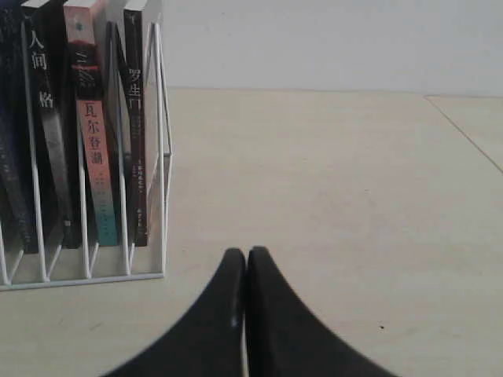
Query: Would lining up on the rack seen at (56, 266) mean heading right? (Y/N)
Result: N
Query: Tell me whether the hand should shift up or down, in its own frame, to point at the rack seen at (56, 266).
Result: down
